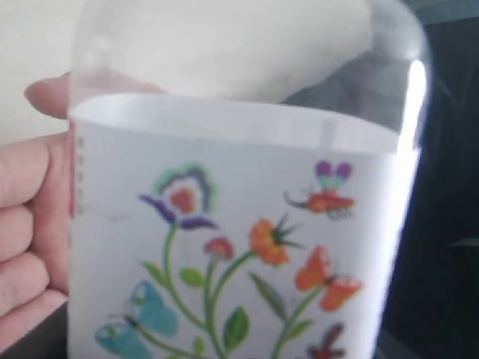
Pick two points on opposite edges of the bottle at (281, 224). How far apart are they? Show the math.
Real size ≈ 5.1 cm
Opposite edges: (72, 224), (401, 225)
Apparent size = √((401 − 72)² + (225 − 224)²) = 329 px
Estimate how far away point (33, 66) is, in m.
0.246
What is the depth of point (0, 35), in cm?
23.4
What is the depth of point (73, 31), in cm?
26.3
